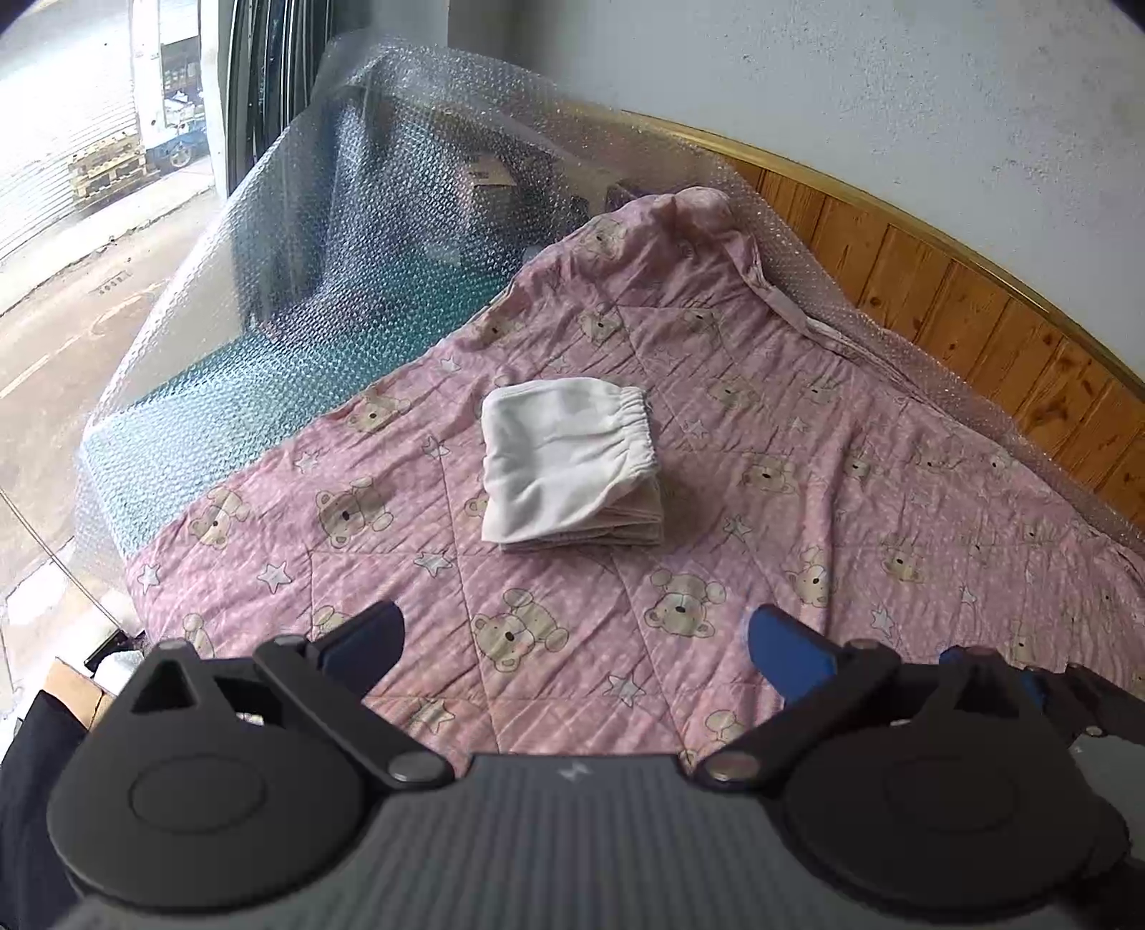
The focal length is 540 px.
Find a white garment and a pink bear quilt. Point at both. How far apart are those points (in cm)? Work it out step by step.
White garment: at (569, 466), depth ≈ 39.4 cm
Pink bear quilt: at (788, 444), depth ≈ 53.2 cm
Offset in the image plane ≈ 23.0 cm
Depth offset = 53.2 - 39.4 = 13.8 cm
Distance = √(offset in the image plane² + depth offset²) = √(23.0² + 13.8²) = 26.8 cm
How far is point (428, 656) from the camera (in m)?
0.34
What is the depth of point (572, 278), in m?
0.61
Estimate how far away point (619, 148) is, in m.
0.60
